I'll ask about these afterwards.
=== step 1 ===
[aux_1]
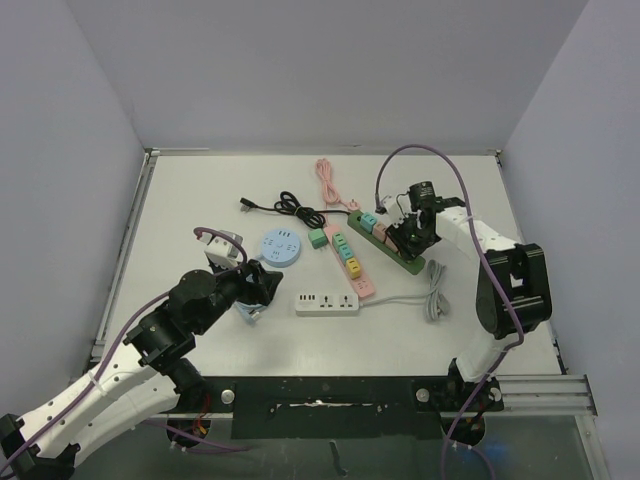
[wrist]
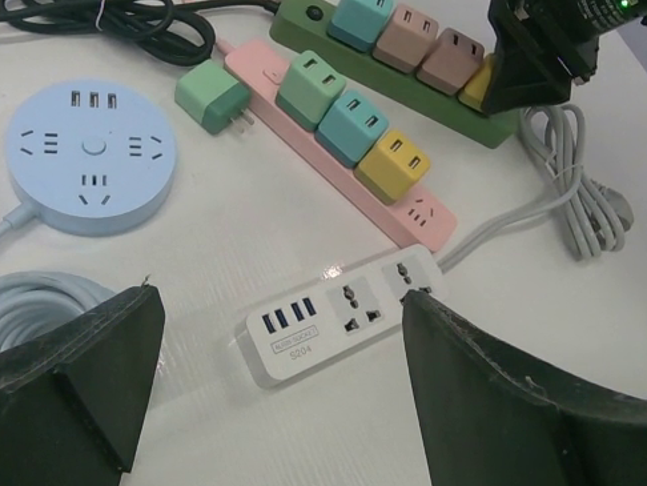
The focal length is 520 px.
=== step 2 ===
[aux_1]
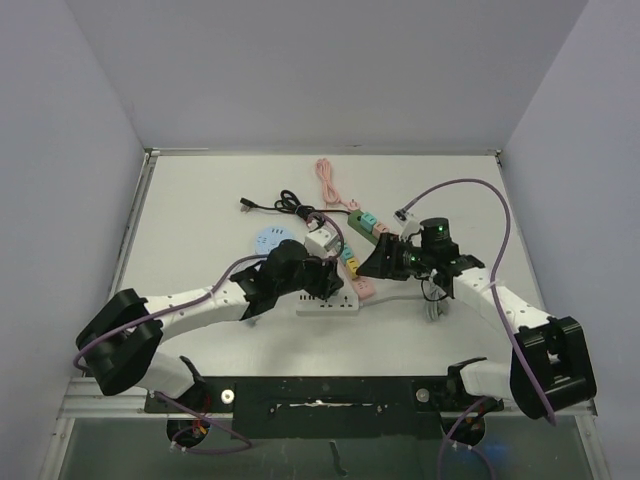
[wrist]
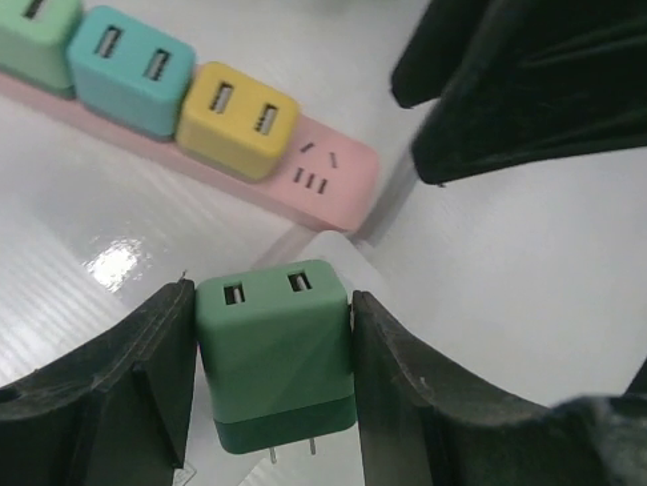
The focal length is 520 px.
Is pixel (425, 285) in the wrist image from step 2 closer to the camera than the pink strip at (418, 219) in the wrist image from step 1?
yep

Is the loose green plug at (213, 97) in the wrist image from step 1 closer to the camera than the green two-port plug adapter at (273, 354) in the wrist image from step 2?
nope

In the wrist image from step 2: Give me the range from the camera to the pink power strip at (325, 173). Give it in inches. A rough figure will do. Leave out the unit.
10

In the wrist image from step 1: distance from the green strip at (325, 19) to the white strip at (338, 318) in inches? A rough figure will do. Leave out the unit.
11

